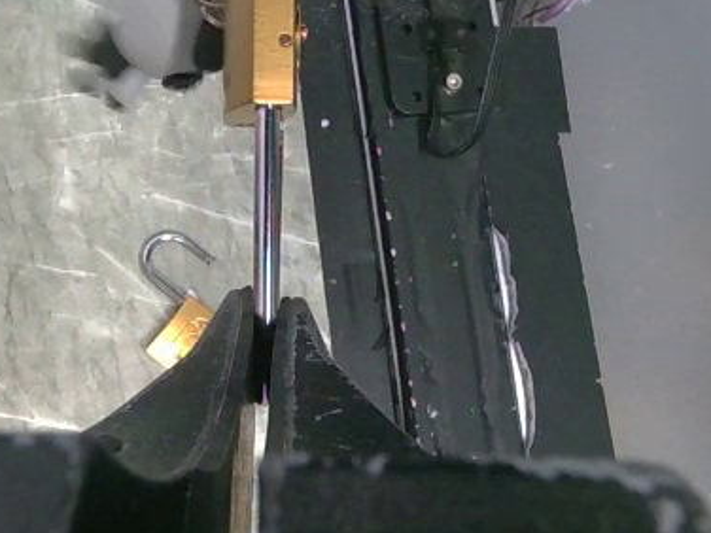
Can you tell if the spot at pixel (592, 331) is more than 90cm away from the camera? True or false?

false

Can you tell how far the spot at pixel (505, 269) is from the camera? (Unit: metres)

Approximately 0.430m.

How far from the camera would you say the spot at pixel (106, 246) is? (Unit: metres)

It's roughly 0.376m from the lens.

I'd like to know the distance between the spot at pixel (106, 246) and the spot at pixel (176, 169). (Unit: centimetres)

About 5.5cm, straight-line.

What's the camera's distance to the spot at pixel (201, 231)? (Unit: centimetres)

Maybe 39.0cm.

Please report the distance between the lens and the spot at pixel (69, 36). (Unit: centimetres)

Depth: 37.8cm.

